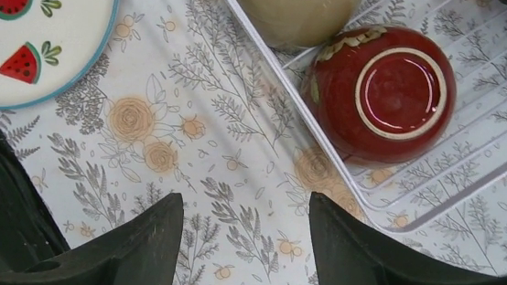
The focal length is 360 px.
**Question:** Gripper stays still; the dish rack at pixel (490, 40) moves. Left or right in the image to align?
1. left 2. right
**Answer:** 1

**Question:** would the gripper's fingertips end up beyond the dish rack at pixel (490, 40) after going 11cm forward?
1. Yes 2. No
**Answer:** 2

